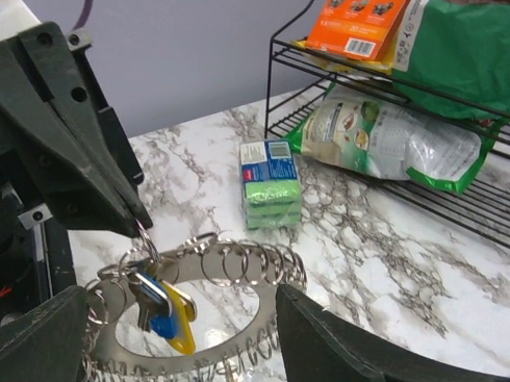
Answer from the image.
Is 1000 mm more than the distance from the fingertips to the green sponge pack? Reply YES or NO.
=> YES
